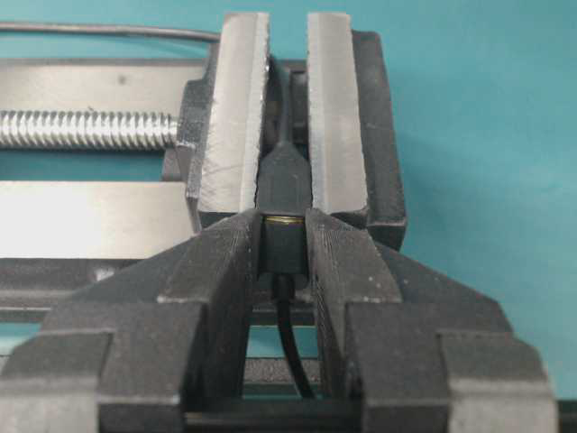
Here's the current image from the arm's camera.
- The fixed female connector at <284, 178>: less than 11 cm from camera? True or false?
= false
- From this vantage point, how far off is the vise at <230, 109>? Measure in cm. Number only.
= 21.0
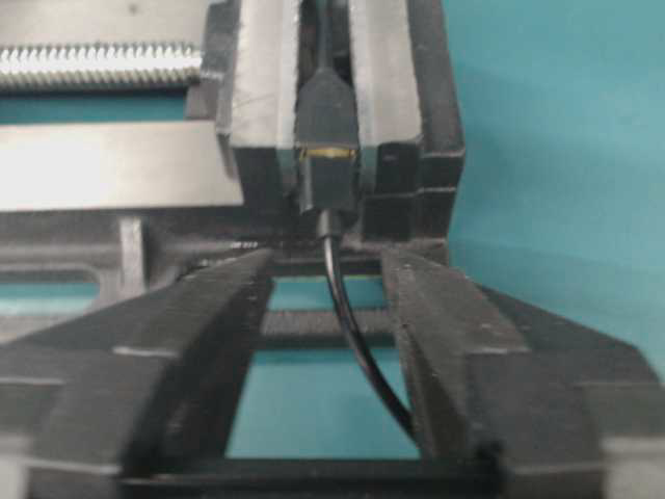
- The fixed socket at <327, 109>: less than 36 cm from camera? True or false?
= true
- From this vantage point, how far off is the point at <358, 71>? Measure in cm. Number only.
= 20.2
